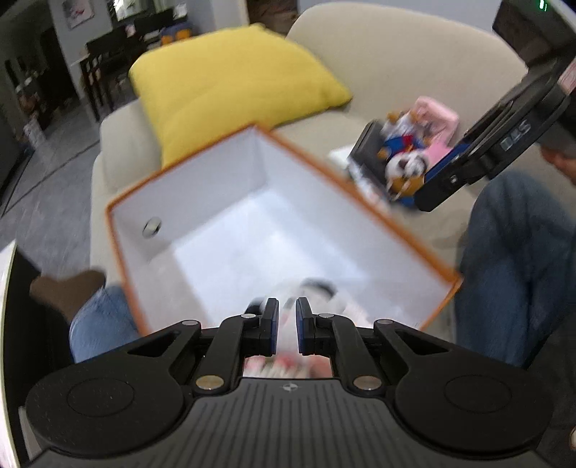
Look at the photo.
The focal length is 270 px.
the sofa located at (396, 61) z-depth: 0.40 meters
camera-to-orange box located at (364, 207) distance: 0.23 meters
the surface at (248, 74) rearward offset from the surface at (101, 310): 0.20 meters
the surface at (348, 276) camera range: 0.31 meters
